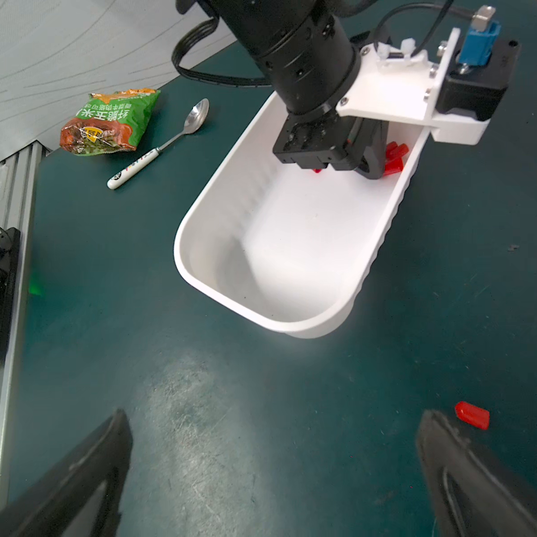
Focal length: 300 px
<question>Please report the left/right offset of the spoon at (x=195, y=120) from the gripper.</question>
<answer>Left: 0.114m.</answer>
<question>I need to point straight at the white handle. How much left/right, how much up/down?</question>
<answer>Left: 0.195m and up: 0.010m.</answer>
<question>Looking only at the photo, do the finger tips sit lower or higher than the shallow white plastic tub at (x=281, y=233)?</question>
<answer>Lower.</answer>
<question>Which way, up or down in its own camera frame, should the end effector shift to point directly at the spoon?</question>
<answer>Up.</answer>
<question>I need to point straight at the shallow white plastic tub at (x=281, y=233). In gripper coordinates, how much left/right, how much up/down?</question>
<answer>Right: 0.012m and down: 0.030m.</answer>
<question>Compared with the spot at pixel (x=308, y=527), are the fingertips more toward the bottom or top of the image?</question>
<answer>Top.</answer>
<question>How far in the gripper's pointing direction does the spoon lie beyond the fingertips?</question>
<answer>~0.430m.</answer>
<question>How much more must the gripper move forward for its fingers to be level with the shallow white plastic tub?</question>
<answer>~0.238m.</answer>
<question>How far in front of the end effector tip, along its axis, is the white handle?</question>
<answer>~0.392m.</answer>
